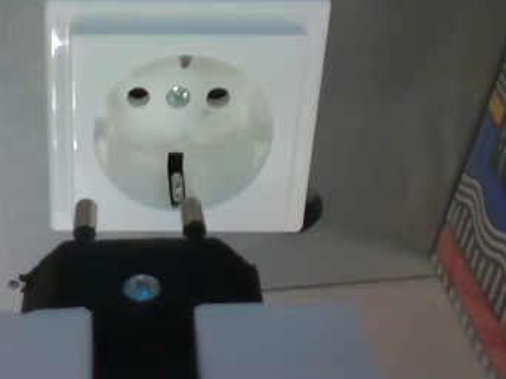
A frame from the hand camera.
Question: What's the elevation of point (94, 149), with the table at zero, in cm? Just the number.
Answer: 4.9

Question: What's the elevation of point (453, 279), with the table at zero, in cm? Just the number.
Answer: 1.9

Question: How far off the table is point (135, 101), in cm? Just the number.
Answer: 3.1

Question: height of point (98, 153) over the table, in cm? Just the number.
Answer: 4.9

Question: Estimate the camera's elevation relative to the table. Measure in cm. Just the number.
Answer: 22.0

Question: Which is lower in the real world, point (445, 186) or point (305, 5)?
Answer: point (445, 186)

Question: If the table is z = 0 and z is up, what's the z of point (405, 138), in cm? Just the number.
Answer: 0.0

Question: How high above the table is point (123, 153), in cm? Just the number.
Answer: 4.1

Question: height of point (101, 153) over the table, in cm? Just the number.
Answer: 4.8

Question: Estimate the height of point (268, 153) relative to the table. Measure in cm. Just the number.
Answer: 4.8

